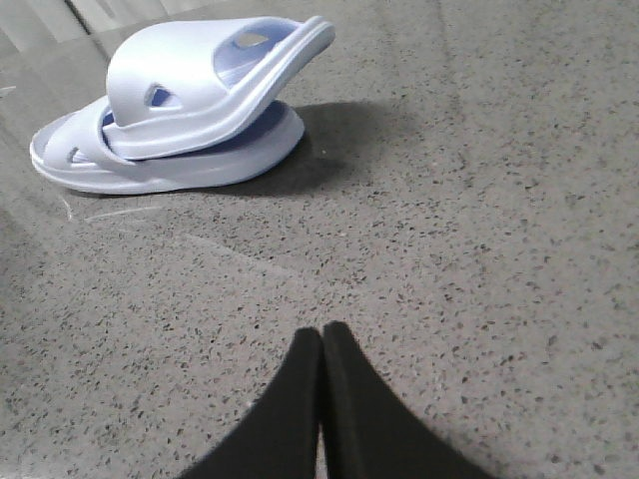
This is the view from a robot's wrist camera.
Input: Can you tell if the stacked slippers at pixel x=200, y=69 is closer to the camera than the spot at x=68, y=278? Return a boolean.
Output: true
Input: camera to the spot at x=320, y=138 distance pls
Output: approx. 33.0 cm
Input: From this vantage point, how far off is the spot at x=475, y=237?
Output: approx. 21.7 cm
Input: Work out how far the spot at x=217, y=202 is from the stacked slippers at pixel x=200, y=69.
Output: approx. 9.3 cm
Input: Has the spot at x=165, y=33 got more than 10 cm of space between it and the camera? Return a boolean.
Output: true
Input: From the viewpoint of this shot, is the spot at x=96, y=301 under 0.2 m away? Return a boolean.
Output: false
